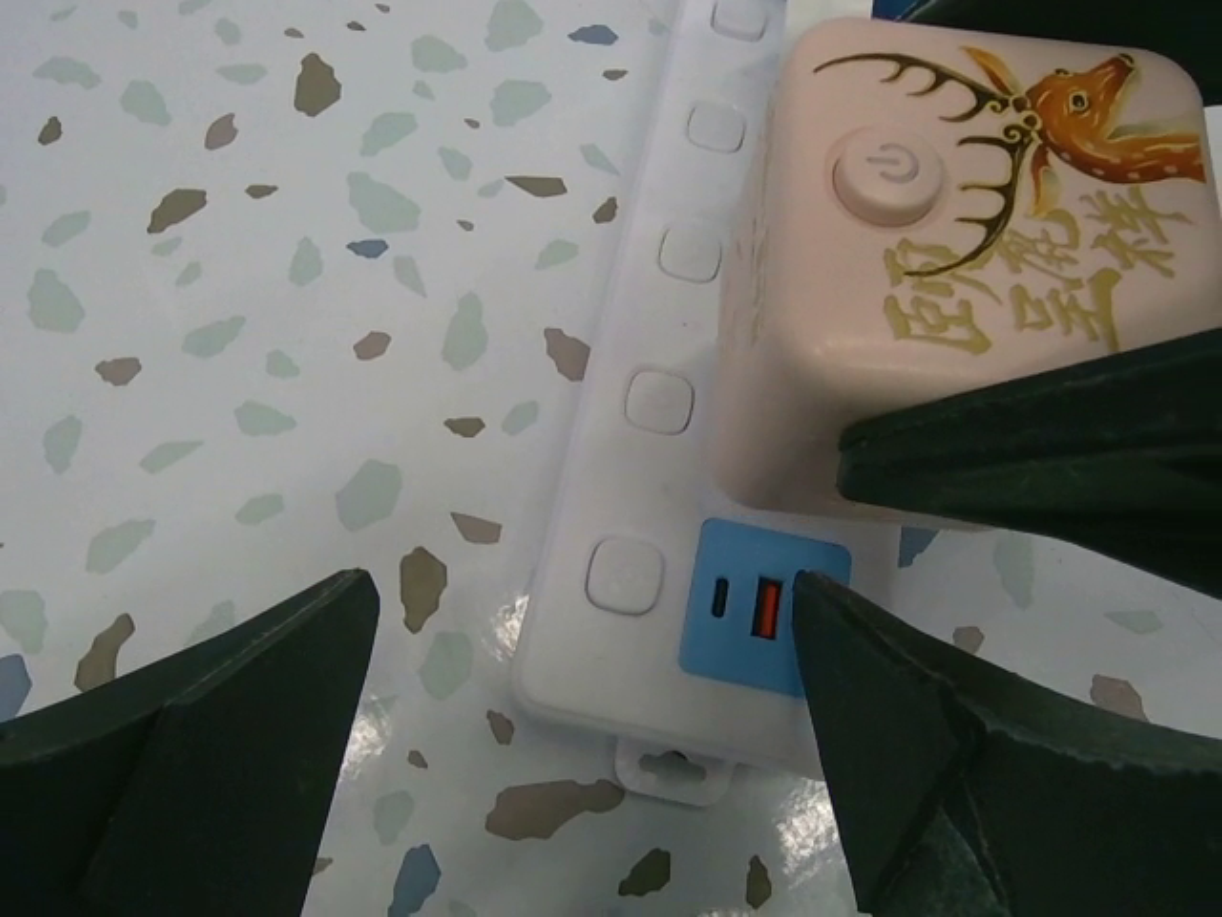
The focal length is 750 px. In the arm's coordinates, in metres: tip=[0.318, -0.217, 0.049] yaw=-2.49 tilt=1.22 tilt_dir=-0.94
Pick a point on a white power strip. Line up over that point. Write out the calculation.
White power strip: pixel (652, 411)
Going straight down, the gripper lands at: (582, 594)
Gap right in the picture ≈ 0.014 m
Gap up in the picture ≈ 0.042 m
Picture right, in the arm's axes = (cos(yaw), sin(yaw)) = (cos(-2.49), sin(-2.49)) = (-0.795, -0.606)
Picture up, in the arm's axes = (-sin(yaw), cos(yaw)) = (0.606, -0.795)
Move = gap right · picture right + gap up · picture up = 0.014 · (-0.795, -0.606) + 0.042 · (0.606, -0.795) = (0.014, -0.042) m
Goal = tip + move = (0.318, -0.217) + (0.014, -0.042) = (0.332, -0.259) m
Distance to move = √(0.014² + (-0.042)²) = 0.044 m
Lined up before moving (within 0.02 m)? 0.044 ≥ 0.02, so no
